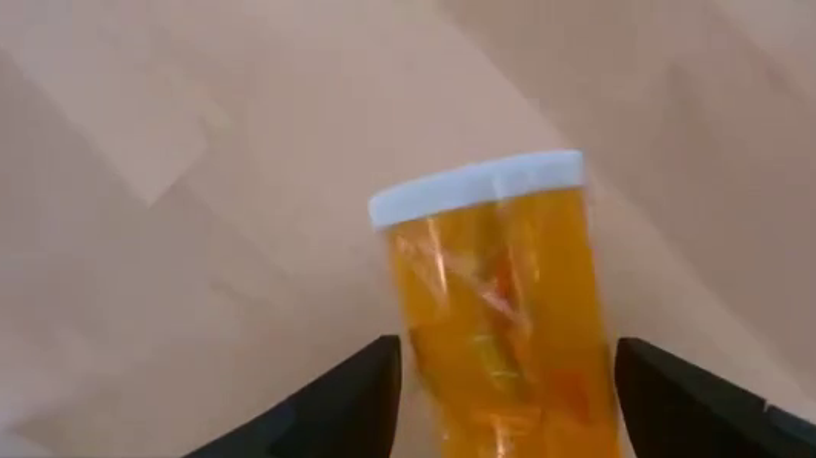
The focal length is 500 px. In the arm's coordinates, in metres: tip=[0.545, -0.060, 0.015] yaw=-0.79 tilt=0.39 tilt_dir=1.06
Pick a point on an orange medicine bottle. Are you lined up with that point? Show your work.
Orange medicine bottle: at (503, 338)
Spot straight below the gripper: (514, 362)
Error right in the image ≈ -0.001 m
Error up in the image ≈ 0.007 m
Image right, in the arm's axes = (cos(yaw), sin(yaw)) = (cos(-0.79), sin(-0.79)) = (0.704, -0.710)
Image up, in the arm's axes = (-sin(yaw), cos(yaw)) = (0.710, 0.704)
Move = error right * image right + error up * image up = -0.001 * (0.704, -0.710) + 0.007 * (0.710, 0.704) = (0.004, 0.006) m
Goal = tip + move = (0.545, -0.060) + (0.004, 0.006) = (0.549, -0.054) m
Distance to move = sqrt(0.004^2 + 0.006^2) = 0.007 m
Lined up (within 0.02 m)? 0.007 < 0.02, so yes
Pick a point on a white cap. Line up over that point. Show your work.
White cap: at (474, 183)
Spot straight below the gripper: (514, 362)
Error right in the image ≈ -0.007 m
Error up in the image ≈ 0.035 m
Image right, in the arm's axes = (cos(yaw), sin(yaw)) = (cos(-0.79), sin(-0.79)) = (0.704, -0.710)
Image up, in the arm's axes = (-sin(yaw), cos(yaw)) = (0.710, 0.704)
Move = error right * image right + error up * image up = -0.007 * (0.704, -0.710) + 0.035 * (0.710, 0.704) = (0.020, 0.030) m
Goal = tip + move = (0.545, -0.060) + (0.020, 0.030) = (0.565, -0.030) m
Distance to move = sqrt(0.020^2 + 0.030^2) = 0.036 m
Lined up before the move (within 0.02 m)? 0.036 >= 0.02, so no
